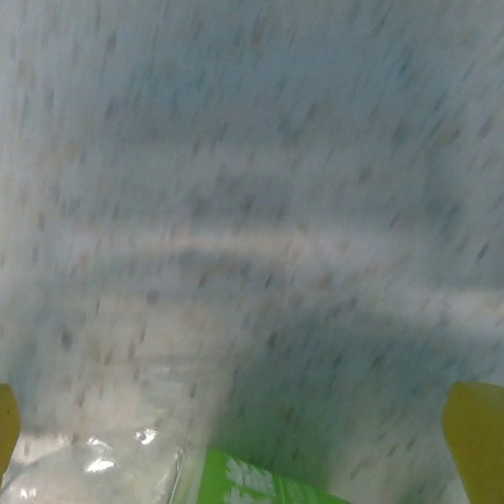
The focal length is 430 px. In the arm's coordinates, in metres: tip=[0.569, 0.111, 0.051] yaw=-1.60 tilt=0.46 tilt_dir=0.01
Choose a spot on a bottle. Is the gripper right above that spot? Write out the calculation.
Bottle: at (260, 485)
Spot straight below the gripper: (230, 364)
Error right in the picture: about 0.008 m
Error up in the picture: about -0.026 m
Picture right, in the arm's axes = (cos(yaw), sin(yaw)) = (cos(-1.60), sin(-1.60)) = (-0.029, -1.000)
Picture up, in the arm's axes = (-sin(yaw), cos(yaw)) = (1.000, -0.029)
Move = error right * picture right + error up * picture up = 0.008 * (-0.029, -1.000) + (-0.026) * (1.000, -0.029) = (-0.026, -0.007) m
New position = tip + move = (0.569, 0.111) + (-0.026, -0.007) = (0.543, 0.104) m
Length of the move = sqrt((-0.026)^2 + (-0.007)^2) = 0.027 m
Lined up (within 0.02 m)? 0.027 >= 0.02, so no
